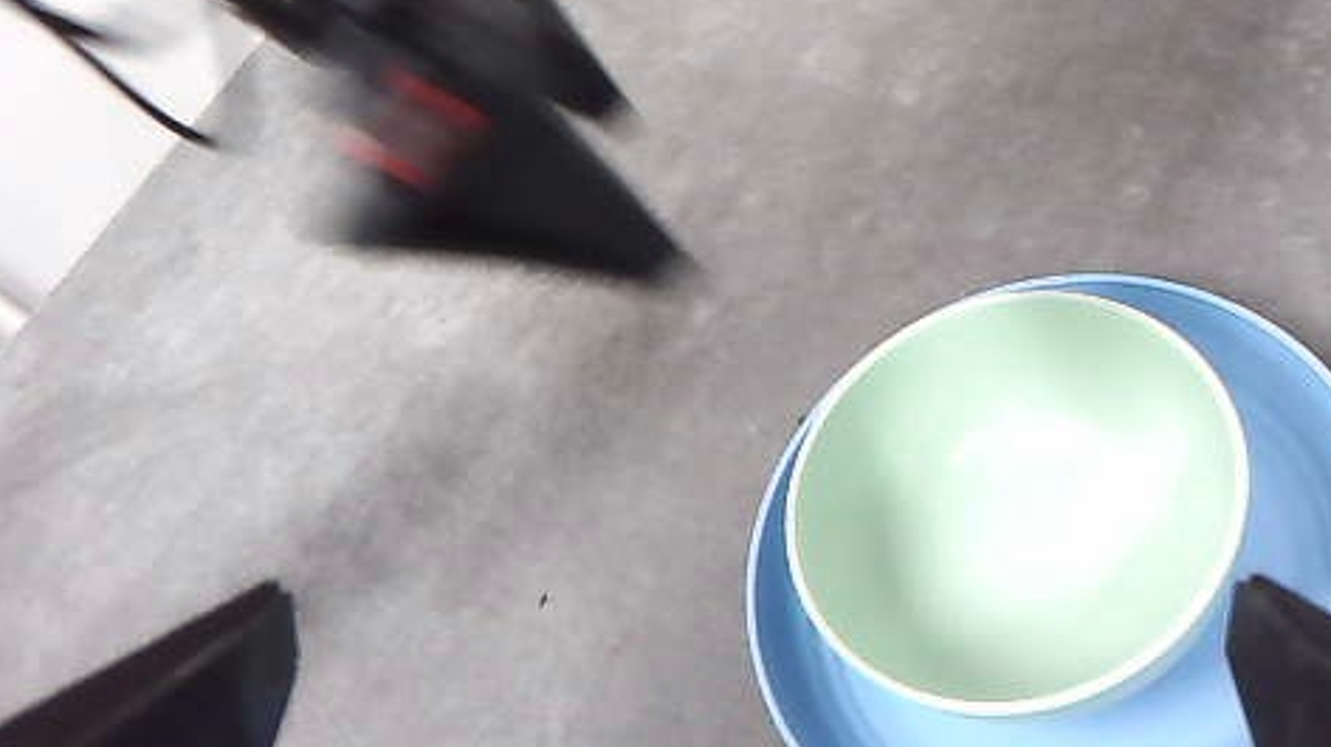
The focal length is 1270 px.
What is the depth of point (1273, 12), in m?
0.499
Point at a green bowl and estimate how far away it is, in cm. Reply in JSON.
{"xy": [1016, 489], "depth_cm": 42.6}
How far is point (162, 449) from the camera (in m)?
0.644
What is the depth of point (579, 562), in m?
0.489
